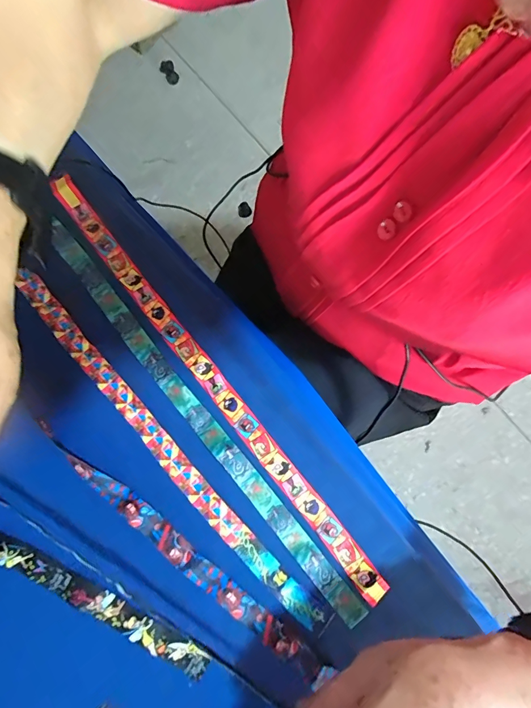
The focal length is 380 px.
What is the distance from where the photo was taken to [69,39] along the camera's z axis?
0.248 m

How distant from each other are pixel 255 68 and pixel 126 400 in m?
1.107

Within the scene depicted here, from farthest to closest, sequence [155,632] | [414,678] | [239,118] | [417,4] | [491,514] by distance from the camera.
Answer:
1. [239,118]
2. [491,514]
3. [155,632]
4. [414,678]
5. [417,4]

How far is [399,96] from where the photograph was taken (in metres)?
0.193

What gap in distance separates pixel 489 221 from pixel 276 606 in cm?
30.3

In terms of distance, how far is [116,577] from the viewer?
0.304 metres

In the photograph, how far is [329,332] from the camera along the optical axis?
421 millimetres

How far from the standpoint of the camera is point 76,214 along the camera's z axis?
37.1 cm

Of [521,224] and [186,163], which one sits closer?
[521,224]

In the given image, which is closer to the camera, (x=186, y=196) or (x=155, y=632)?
(x=155, y=632)

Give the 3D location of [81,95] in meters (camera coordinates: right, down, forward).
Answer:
(-0.132, -0.185, 0.272)

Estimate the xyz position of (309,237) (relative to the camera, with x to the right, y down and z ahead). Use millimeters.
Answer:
(31, -84, 272)

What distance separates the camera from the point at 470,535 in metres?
1.003

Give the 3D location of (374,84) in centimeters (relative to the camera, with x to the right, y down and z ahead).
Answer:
(5.6, -13.7, 19.3)

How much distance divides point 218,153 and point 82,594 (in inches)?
50.03

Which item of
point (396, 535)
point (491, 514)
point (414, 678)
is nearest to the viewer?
point (414, 678)

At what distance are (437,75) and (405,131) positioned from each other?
1.04 inches

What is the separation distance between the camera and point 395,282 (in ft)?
0.760

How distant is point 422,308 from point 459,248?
3.9 centimetres

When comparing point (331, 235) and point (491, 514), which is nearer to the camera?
point (331, 235)

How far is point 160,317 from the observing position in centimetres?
34.8

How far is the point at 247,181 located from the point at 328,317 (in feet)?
3.094

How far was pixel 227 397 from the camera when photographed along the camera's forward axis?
0.333 metres
